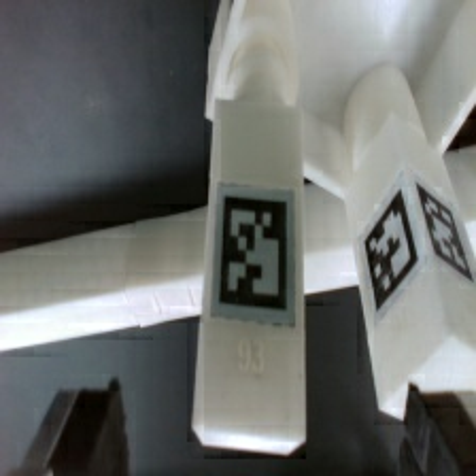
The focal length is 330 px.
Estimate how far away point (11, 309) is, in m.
0.200
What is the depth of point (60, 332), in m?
0.204
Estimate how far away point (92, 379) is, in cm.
28.8
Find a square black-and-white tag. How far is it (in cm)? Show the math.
Position in the image: (253, 279)
Opposite edges: (213, 253), (292, 256)
Apparent size = sqrt((292 - 213)**2 + (256 - 253)**2) = 79 px
True size ~ 2.4 cm
Distance = focal length * true size / apparent size = 330 * 2.4 / 79 = 10.0 cm
